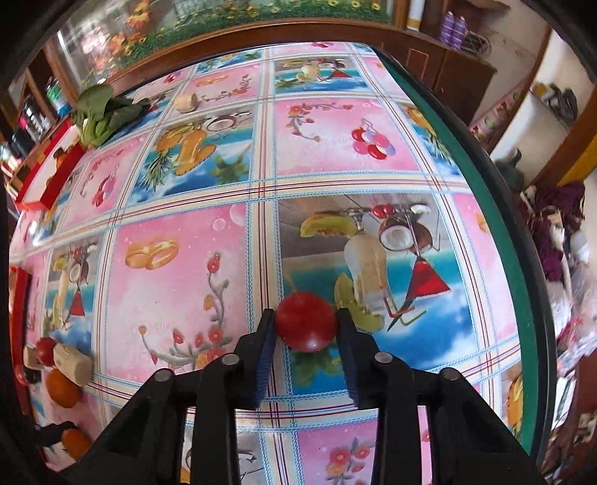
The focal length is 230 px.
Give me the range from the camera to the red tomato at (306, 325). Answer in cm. roughly 10.4 centimetres
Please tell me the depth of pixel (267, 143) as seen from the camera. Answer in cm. roughly 18.7 centimetres
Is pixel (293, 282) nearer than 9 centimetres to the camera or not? no
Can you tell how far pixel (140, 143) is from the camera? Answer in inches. roughly 8.1 inches
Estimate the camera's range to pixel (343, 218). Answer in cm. roughly 15.4 centimetres
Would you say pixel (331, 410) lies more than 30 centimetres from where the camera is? no
